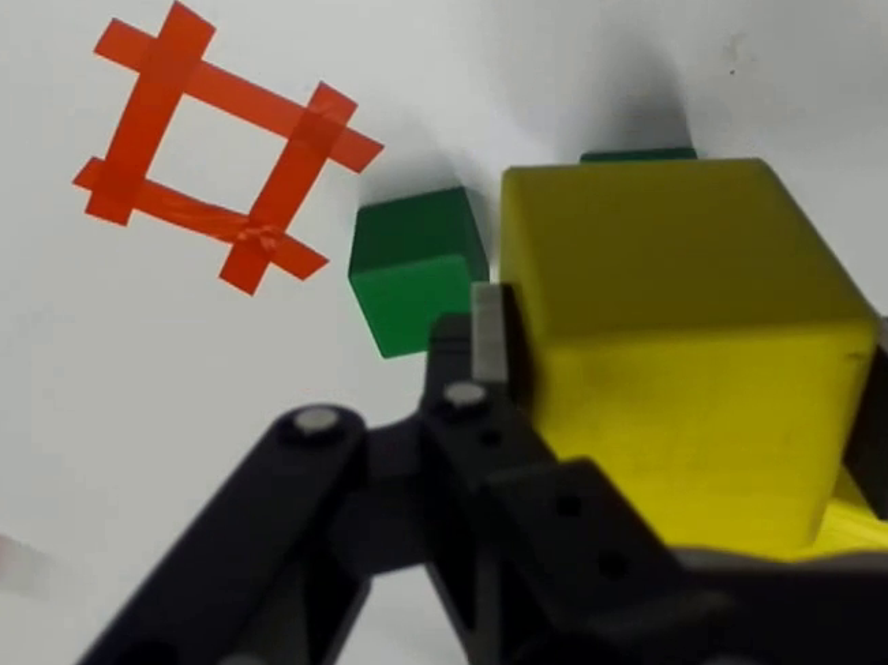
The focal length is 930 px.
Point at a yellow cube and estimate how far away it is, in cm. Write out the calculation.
Location: (688, 259)
Edge pixels: (529, 360), (872, 360)
Apparent size = 872 - 529 = 343 px
True size ≈ 5.1 cm
Distance from the camera = focal length × true size / apparent size = 930 × 5.1 / 343 = 13.8 cm
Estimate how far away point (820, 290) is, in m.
0.144
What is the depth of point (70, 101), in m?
0.383
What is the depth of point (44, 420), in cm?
49.2
